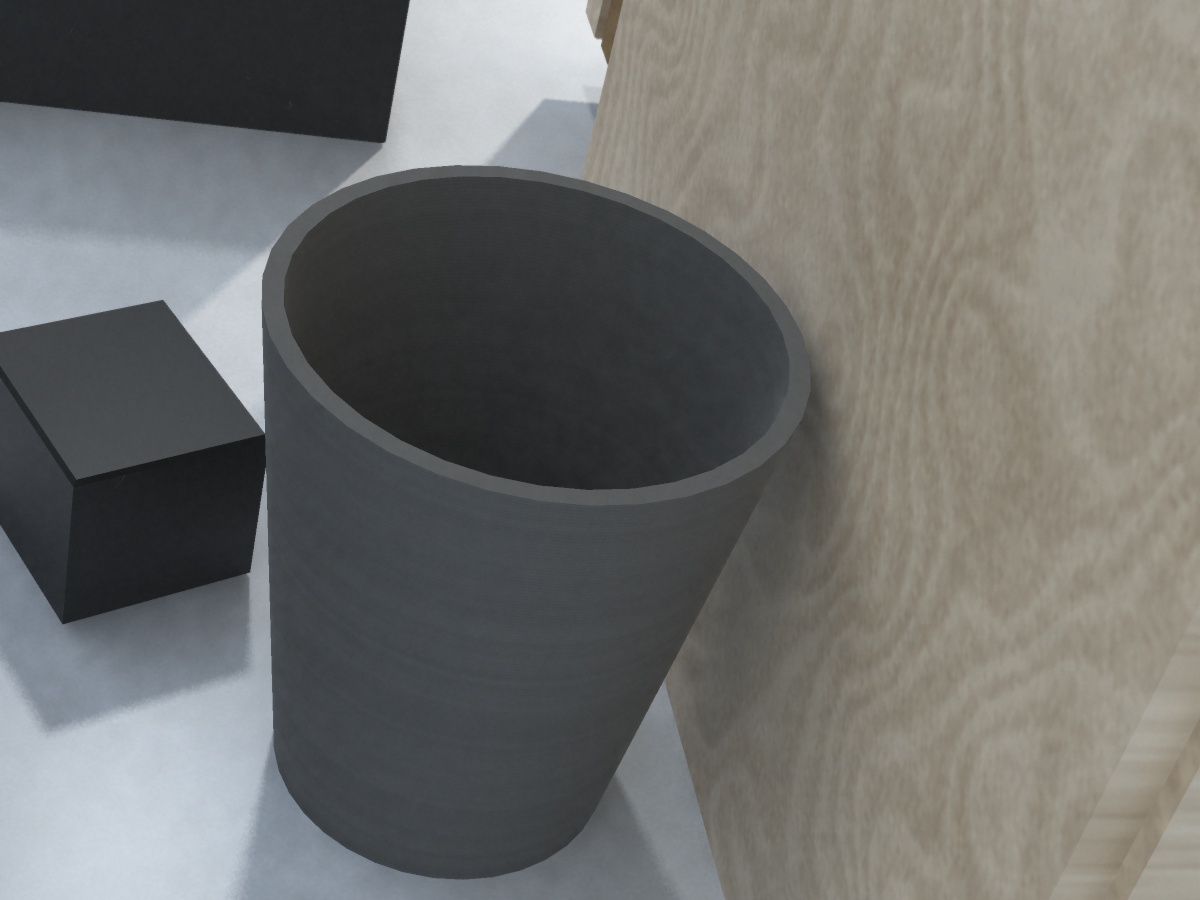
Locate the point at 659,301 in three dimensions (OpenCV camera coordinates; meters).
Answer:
(0.009, -0.023, 0.344)

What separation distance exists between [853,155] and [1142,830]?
0.364 feet

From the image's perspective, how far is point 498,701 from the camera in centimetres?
31.3

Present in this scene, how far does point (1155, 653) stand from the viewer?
22.9 centimetres

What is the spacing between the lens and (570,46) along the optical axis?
0.555m

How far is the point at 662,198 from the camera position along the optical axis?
0.402m

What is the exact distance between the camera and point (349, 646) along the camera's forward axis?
1.032 feet

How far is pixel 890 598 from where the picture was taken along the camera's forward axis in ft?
0.970

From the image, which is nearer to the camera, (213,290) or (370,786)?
(370,786)

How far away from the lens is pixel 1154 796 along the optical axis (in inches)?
9.47

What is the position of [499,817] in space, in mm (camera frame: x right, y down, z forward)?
(-15, 54, 335)

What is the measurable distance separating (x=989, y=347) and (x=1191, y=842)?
0.208ft

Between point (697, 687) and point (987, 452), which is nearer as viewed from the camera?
point (987, 452)

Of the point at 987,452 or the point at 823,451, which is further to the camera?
the point at 823,451

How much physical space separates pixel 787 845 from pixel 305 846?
0.074 meters

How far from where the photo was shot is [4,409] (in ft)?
1.212

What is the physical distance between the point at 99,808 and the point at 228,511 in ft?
0.185

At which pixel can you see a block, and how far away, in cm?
(124, 461), 35.7 cm
